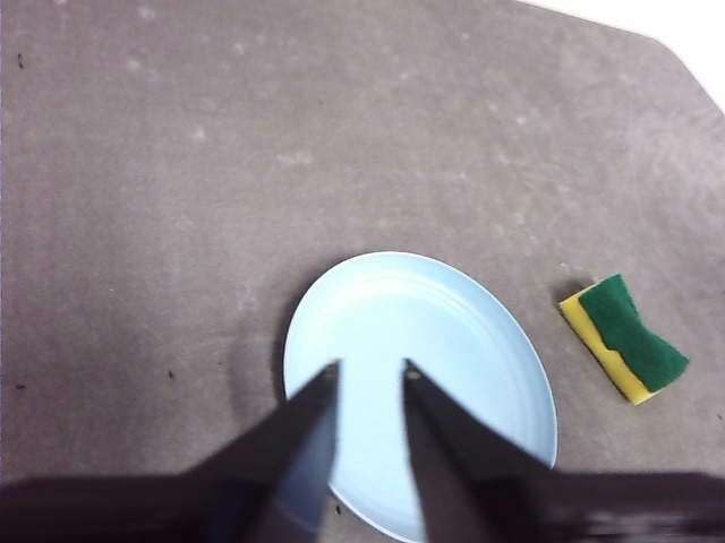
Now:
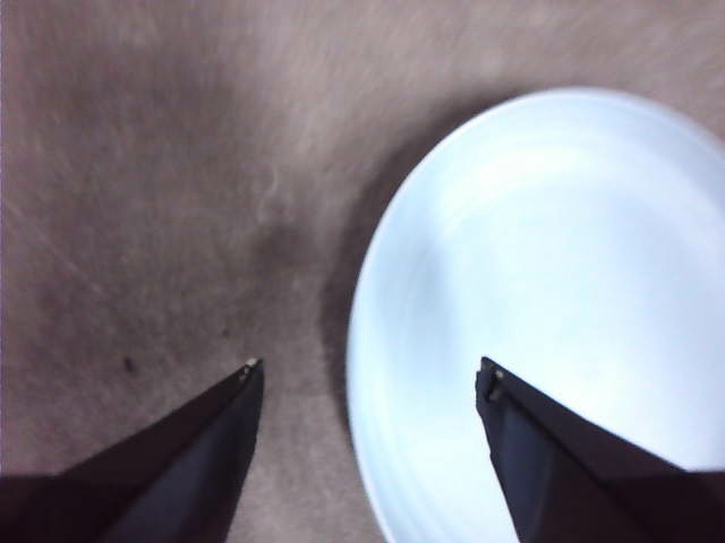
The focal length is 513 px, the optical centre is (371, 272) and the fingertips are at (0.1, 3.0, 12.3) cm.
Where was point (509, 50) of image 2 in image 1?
[367, 238]
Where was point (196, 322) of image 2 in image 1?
[205, 356]
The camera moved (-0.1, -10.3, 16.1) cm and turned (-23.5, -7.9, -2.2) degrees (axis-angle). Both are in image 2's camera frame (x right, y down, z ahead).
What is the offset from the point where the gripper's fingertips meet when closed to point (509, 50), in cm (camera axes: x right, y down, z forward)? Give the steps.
Same point in image 1: (367, 238)
Lens distortion: small
With the camera's turn undone = (367, 238) rotated by (23.5, 7.9, 2.2) degrees = (449, 7)
Shift in x = 449 - 509 = -60 px
Pixels from centre = 449 - 371 = 78 px
Depth = (focal length * move right - pixels from centre * move ahead) / shift = (513 * (-0.1) - 78 * 16.1) / (-60) = (-51.3 - 1255.8) / (-60) = -1307.1 / (-60) = 21.8 cm
Right of the camera = (x - centre x) * depth / focal length = (509 - 371) * 21.8 / 513 = 5.9 cm
Down from the camera = (y - centre y) * depth / focal length = (50 - 272) * 21.8 / 513 = -9.4 cm
From the fingertips = (right, down, depth) - fingertips = (5.9, -9.4, 21.8) - (0.1, 3.0, 12.3) = (5.8, -12.4, 9.5) cm
Is that point where the fingertips would close? no
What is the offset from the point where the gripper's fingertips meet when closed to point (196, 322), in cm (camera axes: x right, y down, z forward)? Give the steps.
Same point in image 1: (205, 356)
Lens distortion: small
With the camera's turn undone = (205, 356) rotated by (23.5, 7.9, 2.2) degrees = (280, 138)
Shift in y = 138 - 322 = -184 px
Pixels from centre = 138 - 272 = -134 px
Depth = (focal length * move down - pixels from centre * move ahead) / shift = (513 * (-10.3) - (-134) * 16.1) / (-184) = (-5283.9 - (-2157.4)) / (-184) = -3126.5 / (-184) = 17.0 cm
Right of the camera = (x - centre x) * depth / focal length = (196 - 371) * 17.0 / 513 = -5.8 cm
Down from the camera = (y - centre y) * depth / focal length = (322 - 272) * 17.0 / 513 = 1.7 cm
From the fingertips = (right, down, depth) - fingertips = (-5.8, 1.7, 17.0) - (0.1, 3.0, 12.3) = (-5.9, -1.3, 4.7) cm
Is that point where the fingertips would close? no
